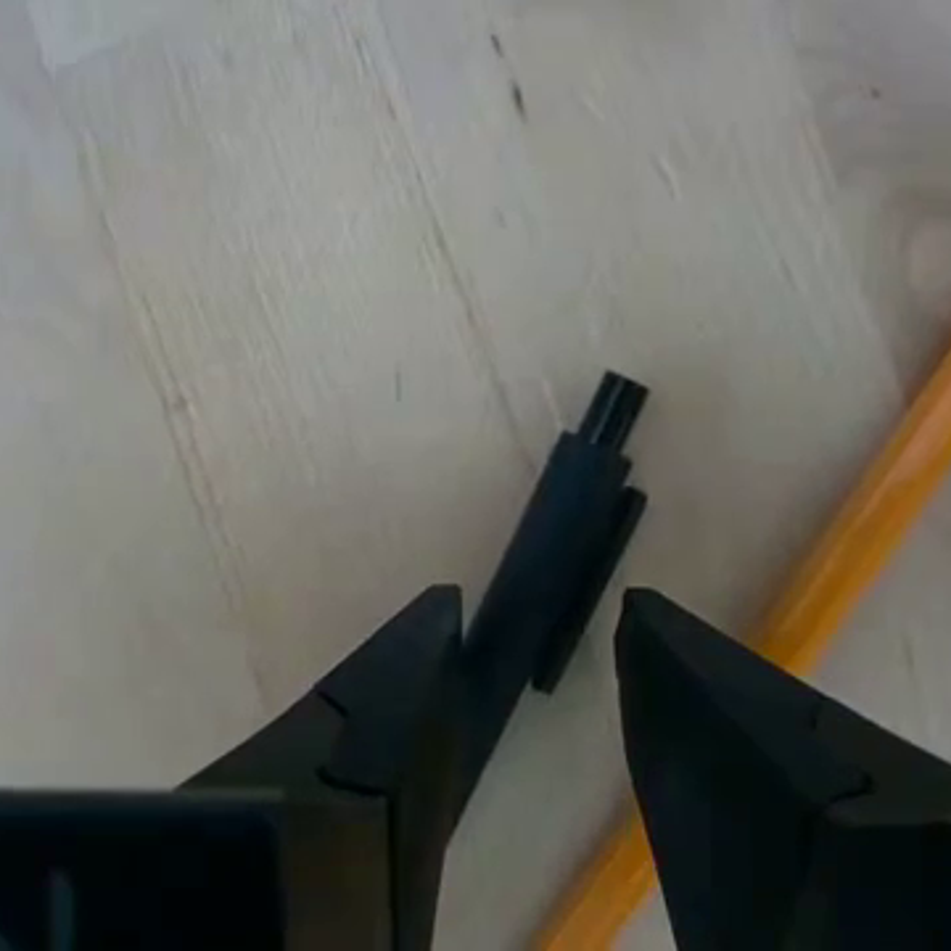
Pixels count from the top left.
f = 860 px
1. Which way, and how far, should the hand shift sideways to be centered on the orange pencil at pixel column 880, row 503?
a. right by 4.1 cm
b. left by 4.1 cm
a
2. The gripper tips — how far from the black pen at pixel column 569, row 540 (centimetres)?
1.2 cm
